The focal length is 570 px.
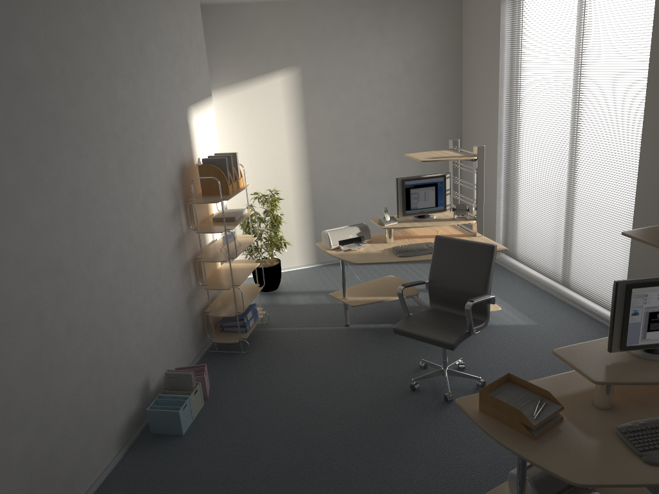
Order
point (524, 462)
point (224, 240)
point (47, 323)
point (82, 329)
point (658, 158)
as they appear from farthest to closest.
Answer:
point (224, 240) → point (658, 158) → point (82, 329) → point (47, 323) → point (524, 462)

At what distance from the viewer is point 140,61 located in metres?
4.08

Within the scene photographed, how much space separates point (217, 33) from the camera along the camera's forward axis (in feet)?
19.4

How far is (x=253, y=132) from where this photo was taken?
6297 millimetres

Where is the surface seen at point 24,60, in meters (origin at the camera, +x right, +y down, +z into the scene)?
(-1.58, -0.97, 2.96)

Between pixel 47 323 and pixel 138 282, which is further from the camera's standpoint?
pixel 138 282

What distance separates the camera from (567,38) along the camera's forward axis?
16.5ft

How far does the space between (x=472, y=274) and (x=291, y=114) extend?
3.13 metres

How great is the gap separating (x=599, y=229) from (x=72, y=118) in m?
4.25

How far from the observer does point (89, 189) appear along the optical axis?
349 cm

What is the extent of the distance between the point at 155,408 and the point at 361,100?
4101mm

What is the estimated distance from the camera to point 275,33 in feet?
19.9

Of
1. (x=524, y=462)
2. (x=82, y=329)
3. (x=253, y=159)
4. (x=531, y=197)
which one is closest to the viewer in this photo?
(x=524, y=462)

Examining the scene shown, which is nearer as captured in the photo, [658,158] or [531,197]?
[658,158]

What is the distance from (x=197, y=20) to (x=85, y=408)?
3.37 metres

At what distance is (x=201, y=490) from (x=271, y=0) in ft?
15.5

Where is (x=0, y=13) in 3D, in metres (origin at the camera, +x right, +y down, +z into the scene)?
(-1.62, -1.15, 2.81)

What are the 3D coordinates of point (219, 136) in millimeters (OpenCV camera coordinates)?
(-1201, -1208, 6209)

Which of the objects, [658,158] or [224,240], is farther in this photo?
[224,240]

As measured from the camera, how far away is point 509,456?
351 centimetres

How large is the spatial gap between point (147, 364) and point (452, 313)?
7.50 feet

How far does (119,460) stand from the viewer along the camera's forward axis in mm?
3738

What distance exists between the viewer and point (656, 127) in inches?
165
